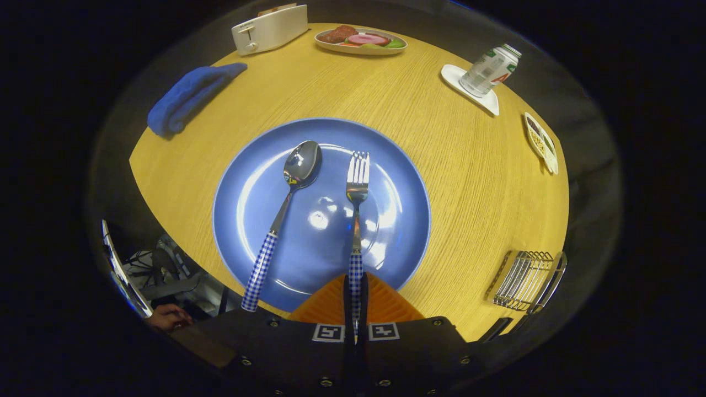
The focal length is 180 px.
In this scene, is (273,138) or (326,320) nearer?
(326,320)

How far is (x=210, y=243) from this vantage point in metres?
0.162

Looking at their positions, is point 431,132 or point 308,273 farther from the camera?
point 431,132

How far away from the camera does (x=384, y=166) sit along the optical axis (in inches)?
7.13

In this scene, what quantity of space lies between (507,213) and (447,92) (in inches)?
9.97

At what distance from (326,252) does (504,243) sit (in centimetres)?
25.1

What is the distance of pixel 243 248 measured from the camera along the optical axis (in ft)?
0.495

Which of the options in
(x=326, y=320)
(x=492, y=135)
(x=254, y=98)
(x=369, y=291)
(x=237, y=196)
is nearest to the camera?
(x=326, y=320)

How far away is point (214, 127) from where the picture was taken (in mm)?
182

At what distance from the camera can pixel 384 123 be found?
20.2cm

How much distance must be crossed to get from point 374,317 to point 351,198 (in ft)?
0.401

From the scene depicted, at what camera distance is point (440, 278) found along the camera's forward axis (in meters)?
0.182

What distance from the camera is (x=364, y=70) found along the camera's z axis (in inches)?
8.58

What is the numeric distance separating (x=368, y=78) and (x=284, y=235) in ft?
0.920

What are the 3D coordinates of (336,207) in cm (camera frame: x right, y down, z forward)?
(-2.0, 0.1, 17.5)

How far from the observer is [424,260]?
0.599 feet

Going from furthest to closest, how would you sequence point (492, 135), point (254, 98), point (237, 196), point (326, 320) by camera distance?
point (492, 135) → point (254, 98) → point (237, 196) → point (326, 320)

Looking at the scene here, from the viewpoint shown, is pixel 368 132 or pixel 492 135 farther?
pixel 492 135

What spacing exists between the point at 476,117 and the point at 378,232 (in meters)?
0.284

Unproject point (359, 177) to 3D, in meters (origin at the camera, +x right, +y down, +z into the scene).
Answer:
(0.002, -0.032, 0.176)

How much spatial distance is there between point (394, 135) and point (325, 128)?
8.3 centimetres

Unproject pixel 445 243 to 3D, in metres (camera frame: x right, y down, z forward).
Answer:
(0.102, 0.050, 0.188)

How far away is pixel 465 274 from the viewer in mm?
186
